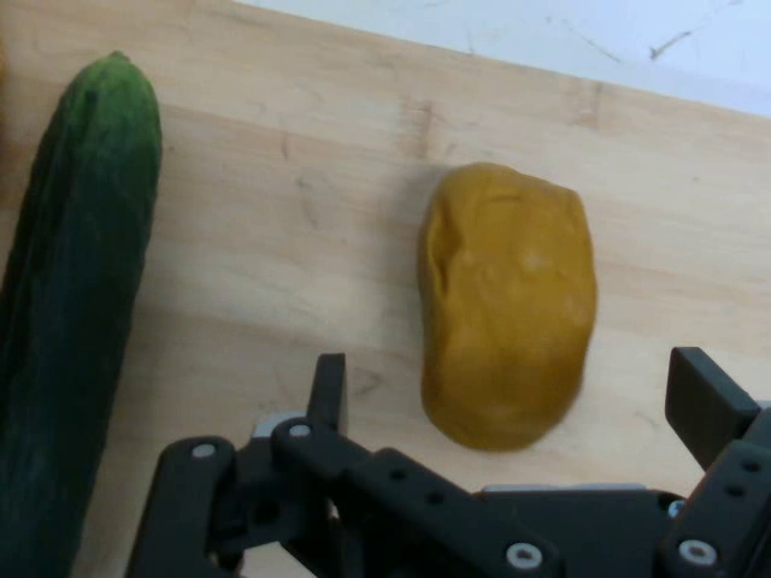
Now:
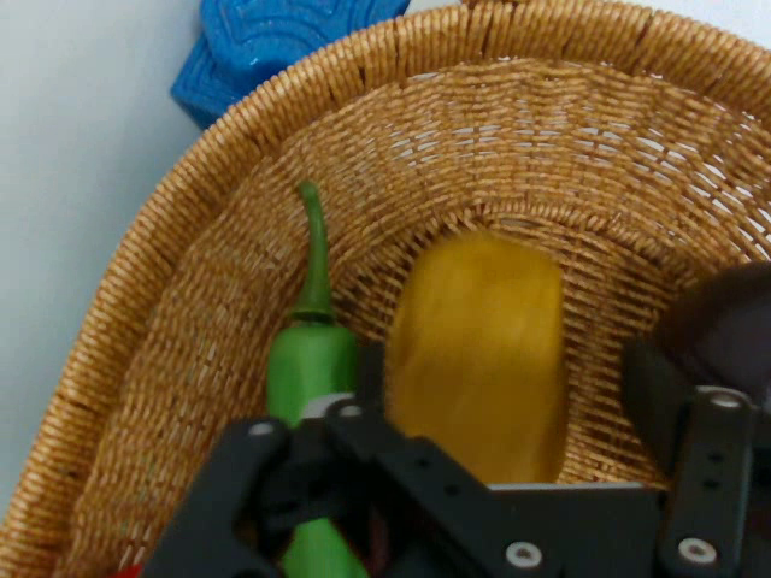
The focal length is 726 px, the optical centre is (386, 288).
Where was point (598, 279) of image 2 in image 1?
out of view
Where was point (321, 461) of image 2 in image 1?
moved
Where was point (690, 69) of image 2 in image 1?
out of view
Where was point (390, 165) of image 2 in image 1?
out of view
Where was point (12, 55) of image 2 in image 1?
out of view
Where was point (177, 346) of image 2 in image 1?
out of view
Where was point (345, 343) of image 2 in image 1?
out of view
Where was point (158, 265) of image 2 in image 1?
out of view
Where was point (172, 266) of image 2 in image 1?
out of view
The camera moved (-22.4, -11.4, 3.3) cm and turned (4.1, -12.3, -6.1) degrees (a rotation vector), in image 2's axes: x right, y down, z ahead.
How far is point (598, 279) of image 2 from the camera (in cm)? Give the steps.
Match in image 1: out of view, so can't triangulate
Depth by eye ≈ 27.2 cm
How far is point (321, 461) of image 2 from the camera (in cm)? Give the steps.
Match in image 1: it moved, so can't triangulate
Depth by eye ≈ 13.3 cm
